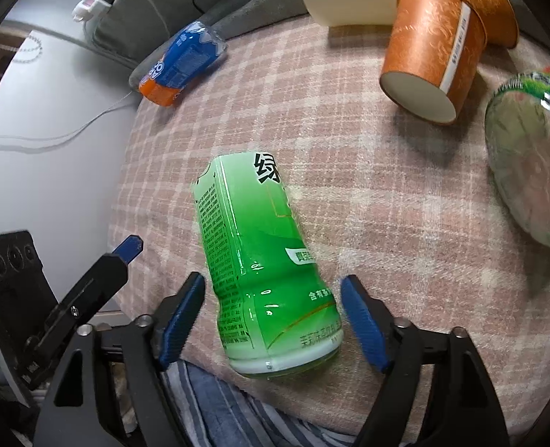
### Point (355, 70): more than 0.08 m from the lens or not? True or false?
true

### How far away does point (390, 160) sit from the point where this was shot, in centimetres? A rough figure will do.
~12 cm

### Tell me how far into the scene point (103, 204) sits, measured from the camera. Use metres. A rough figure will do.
~0.39 m

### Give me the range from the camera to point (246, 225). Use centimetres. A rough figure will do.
~10 cm

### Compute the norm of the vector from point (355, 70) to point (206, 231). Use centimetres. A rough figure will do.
~17 cm

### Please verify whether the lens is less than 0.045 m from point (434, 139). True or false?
false

